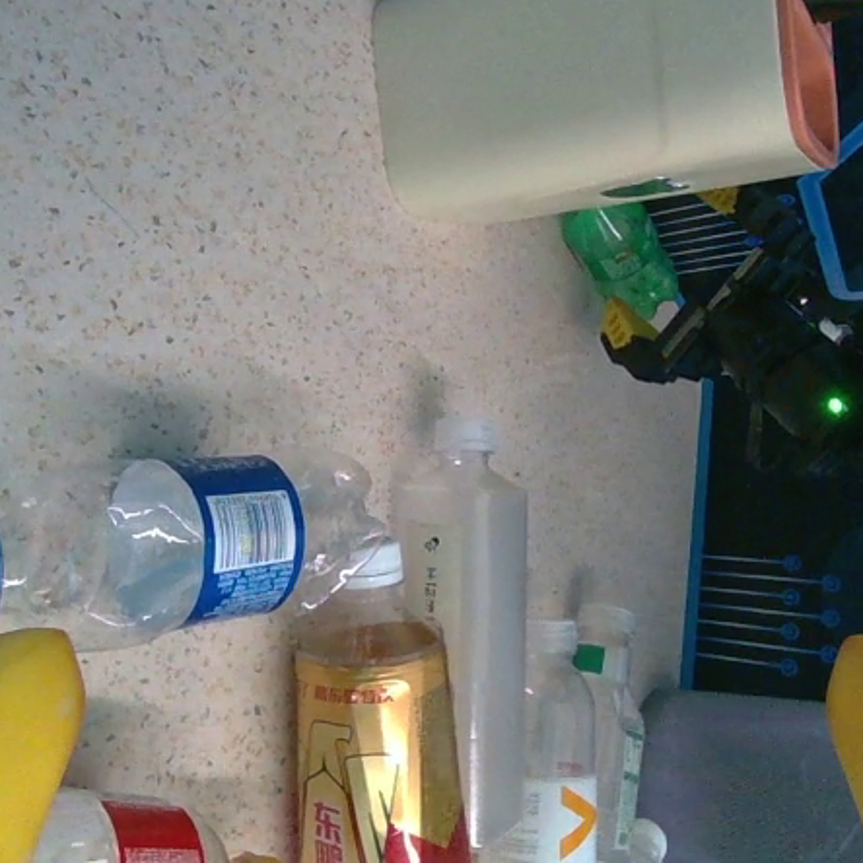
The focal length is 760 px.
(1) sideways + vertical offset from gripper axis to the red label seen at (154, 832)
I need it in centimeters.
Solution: left 8.6 cm and down 14.0 cm
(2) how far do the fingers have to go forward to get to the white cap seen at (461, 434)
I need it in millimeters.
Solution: 269 mm
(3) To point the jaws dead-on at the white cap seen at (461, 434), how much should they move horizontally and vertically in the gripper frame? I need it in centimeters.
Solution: right 0.4 cm and down 12.1 cm
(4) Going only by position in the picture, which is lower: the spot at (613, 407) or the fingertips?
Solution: the fingertips
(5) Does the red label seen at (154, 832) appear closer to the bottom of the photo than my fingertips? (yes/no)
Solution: yes
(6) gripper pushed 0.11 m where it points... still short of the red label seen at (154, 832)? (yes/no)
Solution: no
